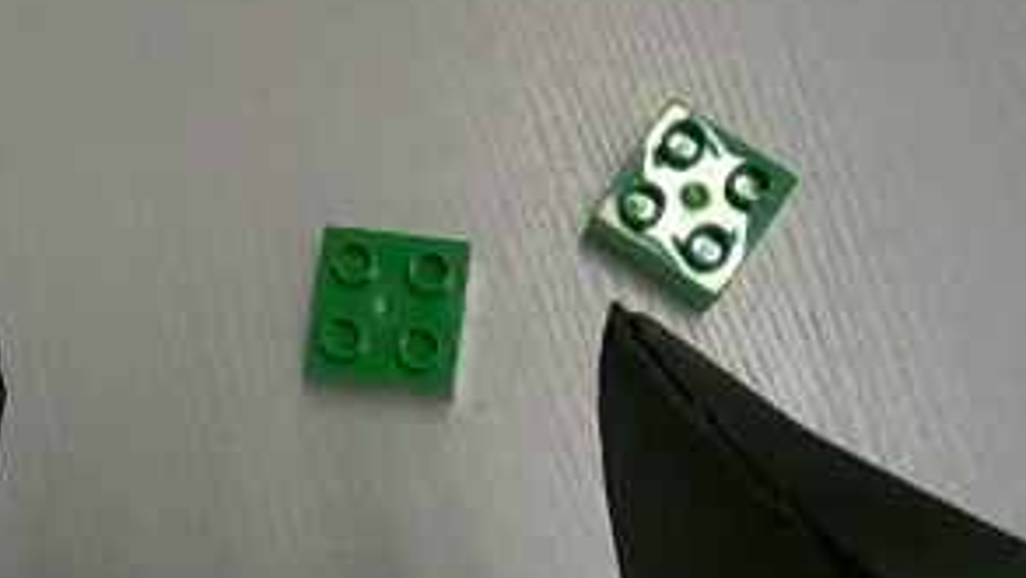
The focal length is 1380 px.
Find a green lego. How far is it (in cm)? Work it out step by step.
Position in the image: (691, 204)
Opposite edges: (646, 271), (736, 137)
Apparent size = √((736 − 646)² + (271 − 137)²) = 161 px
Actual size ≈ 3.4 cm
Distance from the camera = focal length × actual size ÷ apparent size = 1380 × 3.4 ÷ 161 = 29.1 cm
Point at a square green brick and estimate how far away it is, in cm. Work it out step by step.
Position in the image: (390, 292)
Opposite edges: (379, 384), (398, 231)
Apparent size = √((398 − 379)² + (384 − 231)²) = 154 px
Actual size ≈ 3.2 cm
Distance from the camera = focal length × actual size ÷ apparent size = 1380 × 3.2 ÷ 154 = 28.7 cm
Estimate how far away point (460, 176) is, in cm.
31.2
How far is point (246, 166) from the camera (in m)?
0.318
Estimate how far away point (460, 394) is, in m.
0.301
